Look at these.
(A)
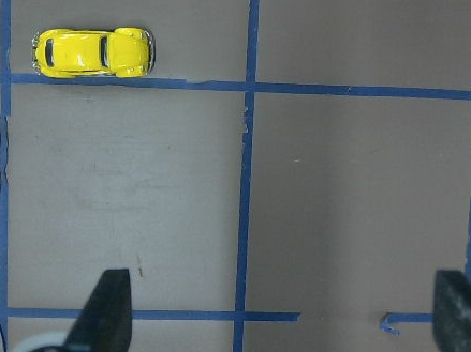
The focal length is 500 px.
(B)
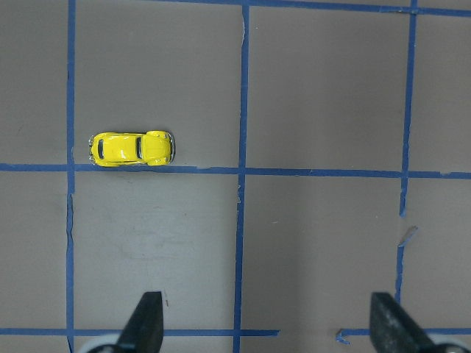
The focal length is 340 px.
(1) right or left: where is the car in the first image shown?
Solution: Left.
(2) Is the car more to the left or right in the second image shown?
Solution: Left.
